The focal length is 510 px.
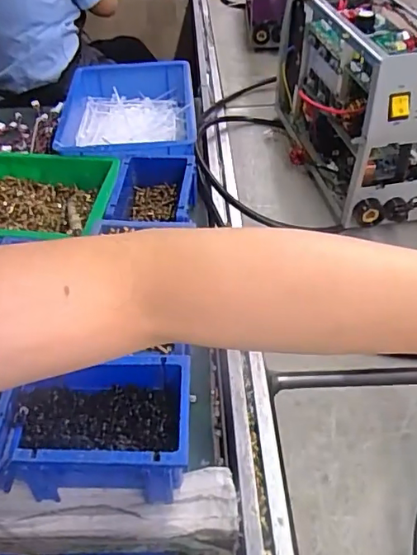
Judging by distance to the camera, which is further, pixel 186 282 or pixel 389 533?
pixel 389 533

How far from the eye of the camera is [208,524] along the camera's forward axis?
0.435 metres

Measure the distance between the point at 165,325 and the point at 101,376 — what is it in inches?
9.42

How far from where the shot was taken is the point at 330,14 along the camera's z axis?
2.297 ft

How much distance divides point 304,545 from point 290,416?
113mm

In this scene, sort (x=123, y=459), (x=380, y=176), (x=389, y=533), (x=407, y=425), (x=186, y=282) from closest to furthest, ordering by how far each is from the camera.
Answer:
(x=186, y=282) < (x=123, y=459) < (x=389, y=533) < (x=407, y=425) < (x=380, y=176)

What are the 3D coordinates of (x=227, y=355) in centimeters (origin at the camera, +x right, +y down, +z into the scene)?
(2.0, 8.3, 56.1)

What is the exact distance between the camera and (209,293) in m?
0.254

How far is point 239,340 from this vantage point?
0.272m

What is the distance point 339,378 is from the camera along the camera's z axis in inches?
23.00

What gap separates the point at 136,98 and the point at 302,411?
24.70 inches

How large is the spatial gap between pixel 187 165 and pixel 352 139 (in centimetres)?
22.5

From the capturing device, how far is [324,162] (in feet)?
2.554

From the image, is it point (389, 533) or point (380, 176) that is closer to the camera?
point (389, 533)

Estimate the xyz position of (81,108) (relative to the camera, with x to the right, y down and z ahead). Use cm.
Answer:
(-23.7, -31.5, 91.8)

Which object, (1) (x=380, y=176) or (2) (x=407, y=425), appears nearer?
(2) (x=407, y=425)

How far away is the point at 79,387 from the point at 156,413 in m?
0.082

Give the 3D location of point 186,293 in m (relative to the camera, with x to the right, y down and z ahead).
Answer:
(-0.011, 0.008, 0.257)

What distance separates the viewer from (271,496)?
1.584 feet

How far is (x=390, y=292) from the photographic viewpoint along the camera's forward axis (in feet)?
0.770

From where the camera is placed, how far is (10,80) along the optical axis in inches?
50.03

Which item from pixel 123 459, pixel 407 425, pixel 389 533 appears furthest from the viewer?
pixel 407 425

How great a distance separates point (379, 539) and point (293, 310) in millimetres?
311
